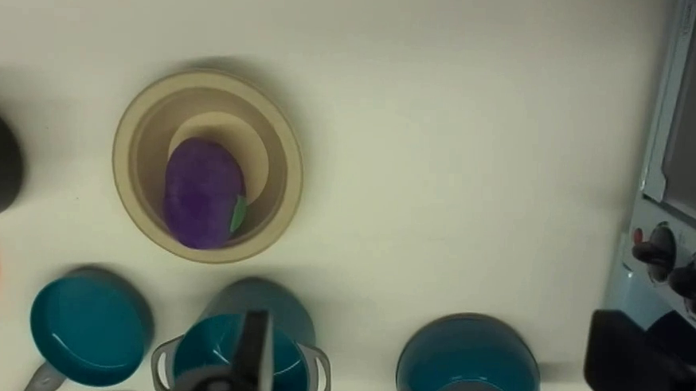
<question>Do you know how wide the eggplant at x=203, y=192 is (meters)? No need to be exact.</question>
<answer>roughly 0.06 meters</answer>
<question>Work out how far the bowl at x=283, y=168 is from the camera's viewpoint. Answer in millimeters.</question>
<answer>Maybe 472 millimeters.</answer>
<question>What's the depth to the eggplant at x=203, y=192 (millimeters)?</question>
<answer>The eggplant at x=203, y=192 sits about 445 millimeters away.</answer>
